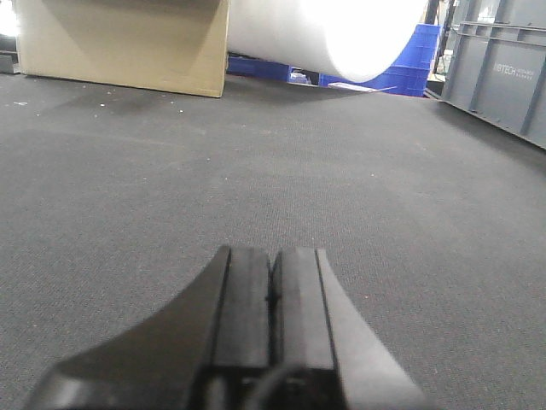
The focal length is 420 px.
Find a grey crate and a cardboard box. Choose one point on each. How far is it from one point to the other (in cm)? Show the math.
Grey crate: pixel (497, 70), depth ~ 101.3 cm
Cardboard box: pixel (158, 44), depth ~ 94.2 cm
Difference in the image plane ~ 79.3 cm
Depth difference = 101.3 - 94.2 = 7.1 cm
Total distance = sqrt(difference in the image plane**2 + depth difference**2) = sqrt(79.3**2 + 7.1**2) = 79.6 cm
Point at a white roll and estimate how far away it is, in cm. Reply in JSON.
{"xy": [347, 38], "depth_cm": 105.0}
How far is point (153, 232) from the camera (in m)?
0.398
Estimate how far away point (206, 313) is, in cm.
8.0
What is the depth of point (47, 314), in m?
0.285
